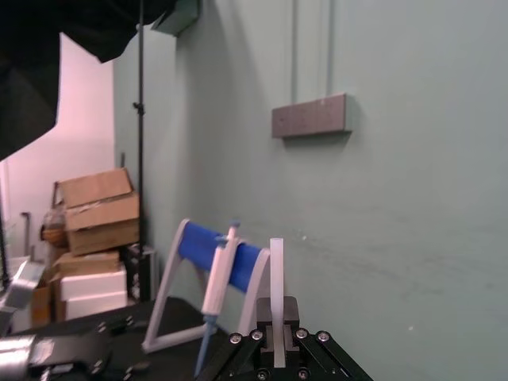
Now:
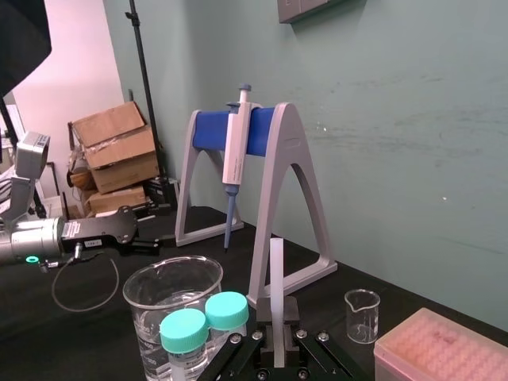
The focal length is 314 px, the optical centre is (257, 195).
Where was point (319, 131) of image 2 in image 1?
[299, 238]
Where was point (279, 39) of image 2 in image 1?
[269, 148]
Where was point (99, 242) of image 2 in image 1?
[70, 366]
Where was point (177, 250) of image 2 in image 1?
[146, 358]
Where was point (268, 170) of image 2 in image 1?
[247, 311]
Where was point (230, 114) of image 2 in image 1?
[218, 249]
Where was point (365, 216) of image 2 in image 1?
[336, 329]
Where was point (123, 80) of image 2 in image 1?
[117, 144]
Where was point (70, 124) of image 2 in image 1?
[57, 183]
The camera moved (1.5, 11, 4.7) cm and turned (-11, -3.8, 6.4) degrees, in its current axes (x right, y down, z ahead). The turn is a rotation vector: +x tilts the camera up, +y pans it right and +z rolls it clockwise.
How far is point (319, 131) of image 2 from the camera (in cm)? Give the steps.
In image 1: (299, 238)
Lens distortion: small
With the camera's turn undone = (299, 238) rotated by (11, 3.8, -6.4) degrees = (321, 172)
Shift in y = 172 - 131 = 41 px
Pixels from centre = 172 - 195 = -23 px
Depth = (focal length * move down - pixels from centre * move ahead) / shift = (314 * 11 - (-23) * 4.7) / 41 = (3454 - (-108.1)) / 41 = 3562.1 / 41 = 86.9 cm
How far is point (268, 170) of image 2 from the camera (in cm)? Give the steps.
In image 1: (247, 311)
Lens distortion: small
With the camera's turn undone = (247, 311) rotated by (11, 3.8, -6.4) degrees = (277, 246)
Shift in y = 246 - 170 = 76 px
Pixels from centre = 246 - 195 = 51 px
Depth = (focal length * move down - pixels from centre * move ahead) / shift = (314 * 11 - 51 * 4.7) / 76 = (3454 - 239.7) / 76 = 3214.3 / 76 = 42.3 cm
